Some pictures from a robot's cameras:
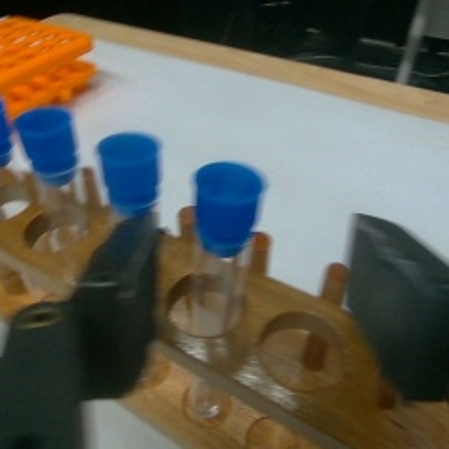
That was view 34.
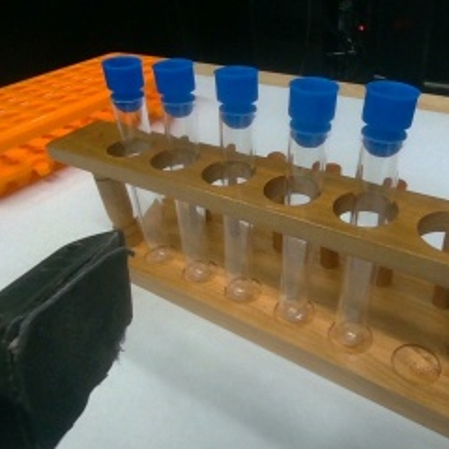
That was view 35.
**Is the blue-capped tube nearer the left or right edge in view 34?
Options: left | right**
left

